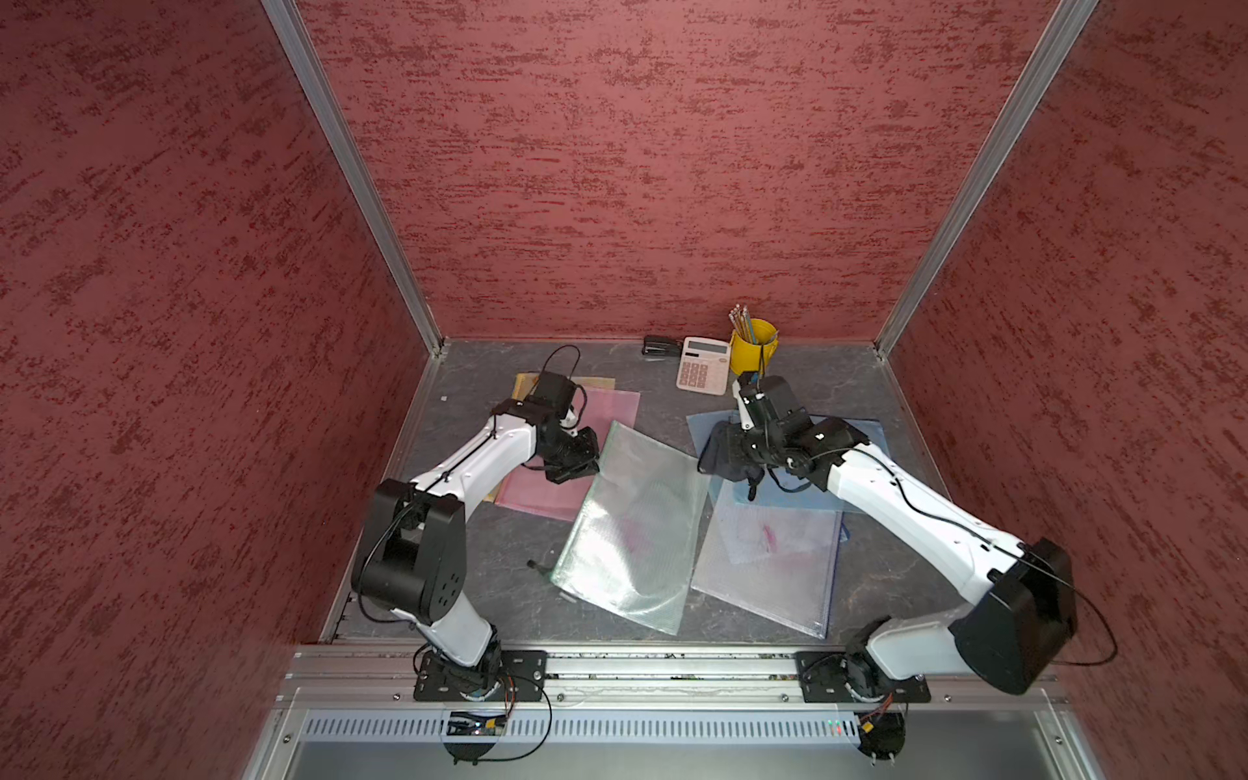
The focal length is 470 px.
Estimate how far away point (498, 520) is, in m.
0.924
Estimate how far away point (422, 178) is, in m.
0.927
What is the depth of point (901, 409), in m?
1.156
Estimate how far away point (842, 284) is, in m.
1.117
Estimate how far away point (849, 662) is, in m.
0.670
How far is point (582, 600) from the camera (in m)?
0.811
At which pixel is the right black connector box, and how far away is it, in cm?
(883, 734), 72.3 cm
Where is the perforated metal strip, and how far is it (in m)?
(395, 727), 0.715 m
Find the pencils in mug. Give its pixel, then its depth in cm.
(740, 318), 105.6 cm
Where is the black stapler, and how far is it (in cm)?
(654, 347), 120.4 cm
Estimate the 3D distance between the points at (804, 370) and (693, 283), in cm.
35.7
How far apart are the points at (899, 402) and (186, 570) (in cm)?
135.9
